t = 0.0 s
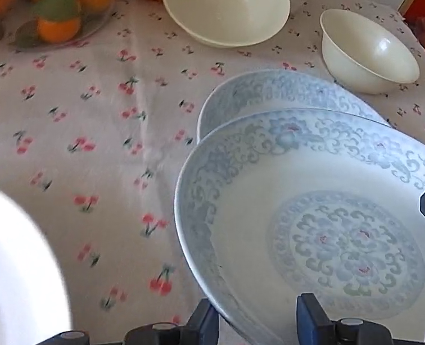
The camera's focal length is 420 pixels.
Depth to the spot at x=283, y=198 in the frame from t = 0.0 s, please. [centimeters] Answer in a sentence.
The photo places the spot at x=283, y=198 in the frame from t = 0.0 s at a depth of 19.5cm.
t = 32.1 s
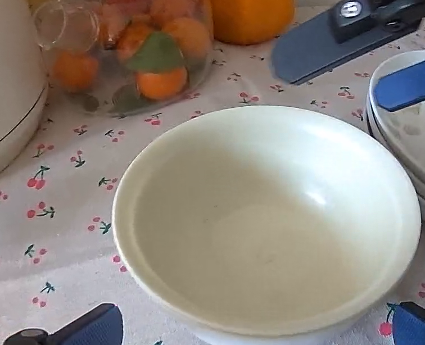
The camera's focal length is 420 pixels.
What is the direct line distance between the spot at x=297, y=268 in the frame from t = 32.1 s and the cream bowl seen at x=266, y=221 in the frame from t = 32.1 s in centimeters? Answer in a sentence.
The direct distance between the spot at x=297, y=268 in the frame from t = 32.1 s and the cream bowl seen at x=266, y=221 in the frame from t = 32.1 s works out to 2.8cm.
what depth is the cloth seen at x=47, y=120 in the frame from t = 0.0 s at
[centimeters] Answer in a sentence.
The cloth seen at x=47, y=120 in the frame from t = 0.0 s has a depth from the camera of 27.4cm.
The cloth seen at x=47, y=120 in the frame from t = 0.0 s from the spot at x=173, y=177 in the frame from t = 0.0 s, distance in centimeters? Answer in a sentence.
Measured in 3D, the distance from the cloth seen at x=47, y=120 in the frame from t = 0.0 s to the spot at x=173, y=177 in the frame from t = 0.0 s is 9.8cm.
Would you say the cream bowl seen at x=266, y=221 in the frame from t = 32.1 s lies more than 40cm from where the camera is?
no
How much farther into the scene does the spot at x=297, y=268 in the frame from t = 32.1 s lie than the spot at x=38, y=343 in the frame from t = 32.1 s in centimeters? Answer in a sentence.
Seen from the camera, the spot at x=297, y=268 in the frame from t = 32.1 s lies further off than the spot at x=38, y=343 in the frame from t = 32.1 s by about 8.4cm.
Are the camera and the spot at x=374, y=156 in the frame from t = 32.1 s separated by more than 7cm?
yes
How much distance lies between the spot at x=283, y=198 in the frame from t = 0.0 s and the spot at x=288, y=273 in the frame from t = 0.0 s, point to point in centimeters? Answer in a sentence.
The spot at x=288, y=273 in the frame from t = 0.0 s lies at a distance from the spot at x=283, y=198 in the frame from t = 0.0 s of about 4.2cm.
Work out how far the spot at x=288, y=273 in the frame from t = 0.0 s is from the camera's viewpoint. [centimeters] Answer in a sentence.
The distance from the camera to the spot at x=288, y=273 in the frame from t = 0.0 s is 16.6cm.
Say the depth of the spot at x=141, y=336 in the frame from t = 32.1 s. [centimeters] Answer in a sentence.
Along the camera's viewing axis, the spot at x=141, y=336 in the frame from t = 32.1 s is 17.0cm out.
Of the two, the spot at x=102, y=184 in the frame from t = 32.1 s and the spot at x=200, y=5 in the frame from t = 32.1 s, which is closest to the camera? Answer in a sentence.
Of the spot at x=102, y=184 in the frame from t = 32.1 s and the spot at x=200, y=5 in the frame from t = 32.1 s, nearest the camera position is the spot at x=102, y=184 in the frame from t = 32.1 s.
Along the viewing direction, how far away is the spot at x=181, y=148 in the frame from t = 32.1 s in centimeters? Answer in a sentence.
From the lens, the spot at x=181, y=148 in the frame from t = 32.1 s is about 18.5cm away.
